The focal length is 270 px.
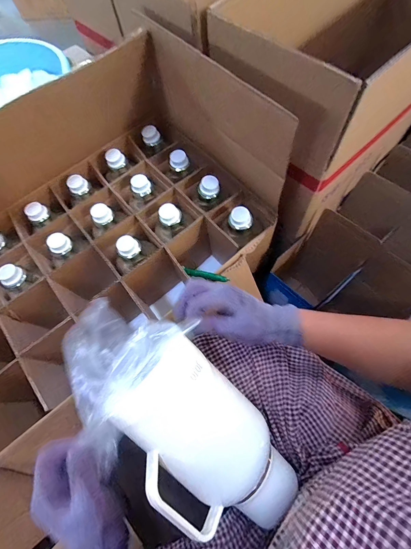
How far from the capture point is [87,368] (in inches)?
13.41

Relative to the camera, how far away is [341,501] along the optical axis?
20.0 centimetres

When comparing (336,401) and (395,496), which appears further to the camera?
(336,401)

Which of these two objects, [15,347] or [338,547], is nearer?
[338,547]

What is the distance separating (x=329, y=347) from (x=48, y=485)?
1.179 feet

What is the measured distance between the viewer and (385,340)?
0.338 metres

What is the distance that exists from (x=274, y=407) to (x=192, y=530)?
6.41 inches

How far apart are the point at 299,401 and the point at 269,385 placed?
0.043 meters

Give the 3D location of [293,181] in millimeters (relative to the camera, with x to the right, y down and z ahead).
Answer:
(173, -183, 525)

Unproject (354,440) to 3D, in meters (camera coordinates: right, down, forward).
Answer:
(0.197, 0.219, 0.352)

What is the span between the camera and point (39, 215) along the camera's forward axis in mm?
607

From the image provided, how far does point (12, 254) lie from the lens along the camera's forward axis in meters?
0.580

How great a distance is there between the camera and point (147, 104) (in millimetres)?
671

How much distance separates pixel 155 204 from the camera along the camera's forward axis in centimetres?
61.6

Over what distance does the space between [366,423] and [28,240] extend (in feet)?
2.352

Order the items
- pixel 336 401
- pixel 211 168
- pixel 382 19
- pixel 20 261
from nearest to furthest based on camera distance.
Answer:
pixel 336 401 → pixel 20 261 → pixel 211 168 → pixel 382 19

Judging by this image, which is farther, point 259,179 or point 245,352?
point 259,179

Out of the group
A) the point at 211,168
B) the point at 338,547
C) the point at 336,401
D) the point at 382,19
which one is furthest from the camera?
the point at 382,19

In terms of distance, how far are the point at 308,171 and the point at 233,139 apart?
153 millimetres

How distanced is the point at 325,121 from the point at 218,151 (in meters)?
0.246

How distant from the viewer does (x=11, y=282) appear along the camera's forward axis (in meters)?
0.546

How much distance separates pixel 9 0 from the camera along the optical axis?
1629mm

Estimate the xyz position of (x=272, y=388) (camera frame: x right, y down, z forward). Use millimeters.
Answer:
(94, 159, 372)
